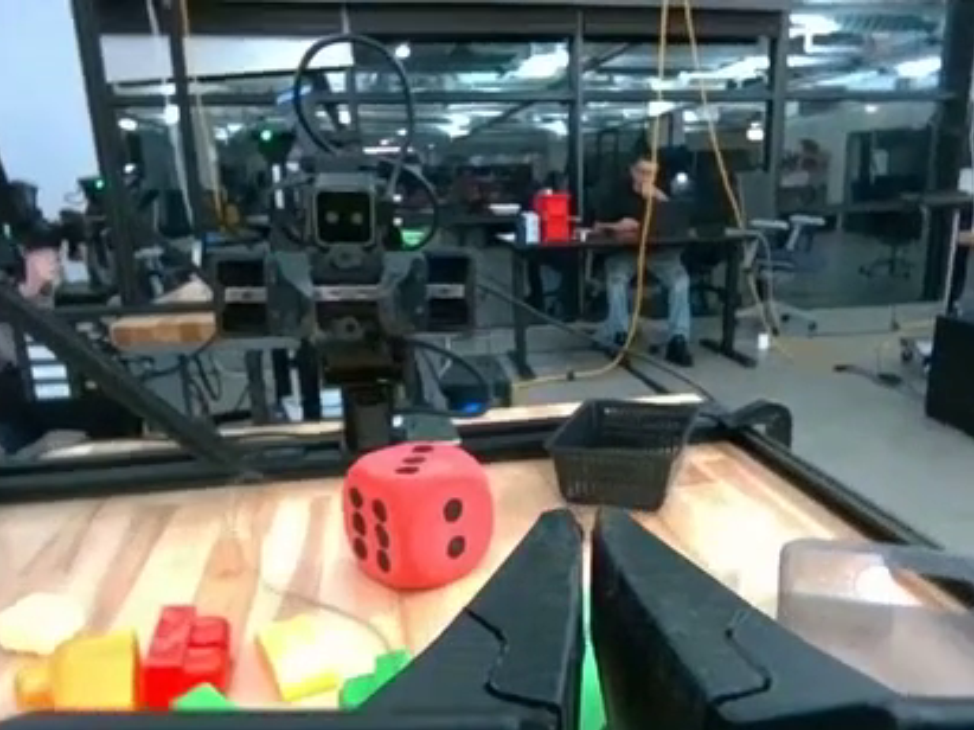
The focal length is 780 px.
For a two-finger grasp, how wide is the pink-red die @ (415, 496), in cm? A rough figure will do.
10cm
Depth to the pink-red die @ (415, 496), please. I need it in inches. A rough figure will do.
20in
